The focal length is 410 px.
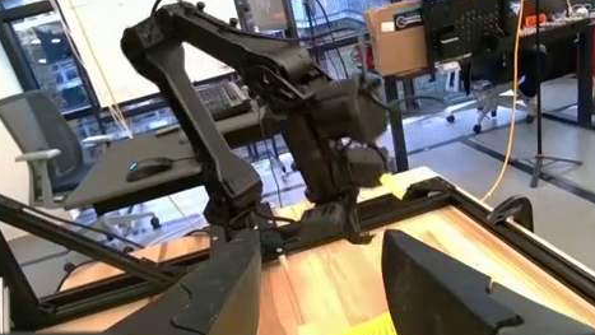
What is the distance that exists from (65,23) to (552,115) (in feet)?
11.956

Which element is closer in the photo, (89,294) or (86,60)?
(89,294)

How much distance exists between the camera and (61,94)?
3254 mm

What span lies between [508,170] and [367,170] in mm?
2416

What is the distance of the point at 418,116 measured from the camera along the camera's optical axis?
3601 millimetres

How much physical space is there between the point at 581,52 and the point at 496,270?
293.5 cm

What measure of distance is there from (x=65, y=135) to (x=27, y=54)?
960 mm

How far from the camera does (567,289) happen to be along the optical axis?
48.2 centimetres

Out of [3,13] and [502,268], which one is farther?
[3,13]

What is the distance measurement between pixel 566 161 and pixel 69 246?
2.723 m

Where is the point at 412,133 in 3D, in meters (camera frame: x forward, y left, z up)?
(3.497, -0.966, 0.289)

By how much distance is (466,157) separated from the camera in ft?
9.373

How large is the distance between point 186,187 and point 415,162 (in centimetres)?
222.0

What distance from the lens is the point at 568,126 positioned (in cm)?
302.1

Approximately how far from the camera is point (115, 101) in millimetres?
2981

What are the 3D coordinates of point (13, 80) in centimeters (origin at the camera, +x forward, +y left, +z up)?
(317.0, 223.4, 68.2)

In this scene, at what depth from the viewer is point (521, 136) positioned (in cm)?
297.2

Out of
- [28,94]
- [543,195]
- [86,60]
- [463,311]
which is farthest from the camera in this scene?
[86,60]

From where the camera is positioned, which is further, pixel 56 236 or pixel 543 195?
pixel 543 195

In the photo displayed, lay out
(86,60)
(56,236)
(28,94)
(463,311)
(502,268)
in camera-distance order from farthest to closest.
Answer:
(86,60) > (28,94) > (56,236) > (502,268) > (463,311)

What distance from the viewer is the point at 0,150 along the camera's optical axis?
9.674 ft

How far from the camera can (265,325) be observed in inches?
21.39

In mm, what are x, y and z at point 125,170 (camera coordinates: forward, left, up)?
(1164, 491, -7)
